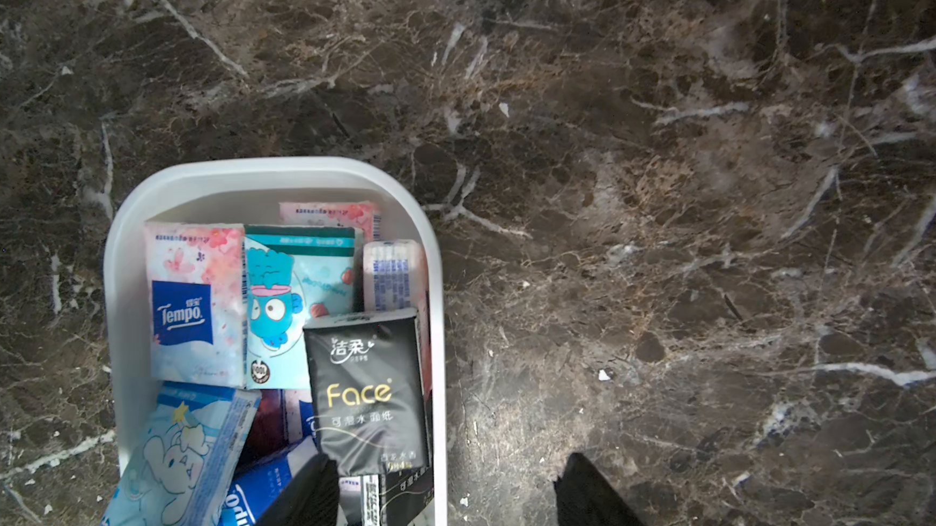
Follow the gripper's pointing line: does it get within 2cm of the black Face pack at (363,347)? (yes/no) no
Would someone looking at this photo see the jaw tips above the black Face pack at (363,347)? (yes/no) no
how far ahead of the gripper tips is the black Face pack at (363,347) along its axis 5.5cm
